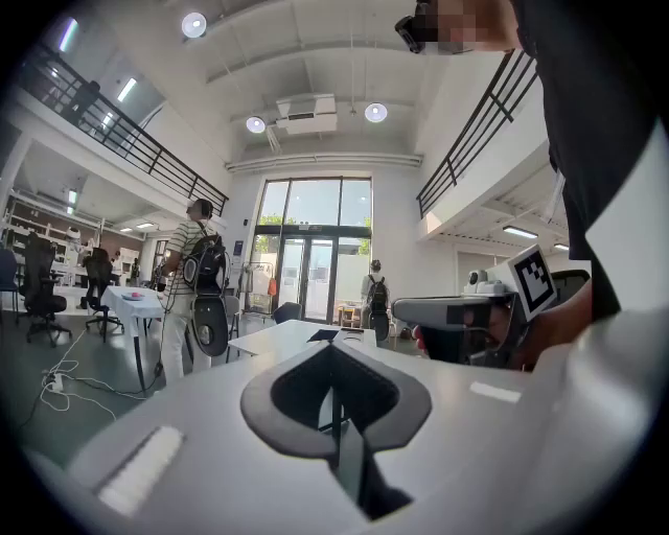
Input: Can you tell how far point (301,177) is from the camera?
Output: From the viewpoint of this photo, point (301,177) is 4.81 meters away.
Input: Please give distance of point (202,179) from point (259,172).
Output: Point (202,179) and point (259,172) sit about 1.88 meters from each other.
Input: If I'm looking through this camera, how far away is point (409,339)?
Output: Looking through the camera, point (409,339) is about 3.29 meters away.
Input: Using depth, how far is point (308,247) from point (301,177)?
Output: distance from point (308,247) to point (301,177) is roughly 2.48 meters
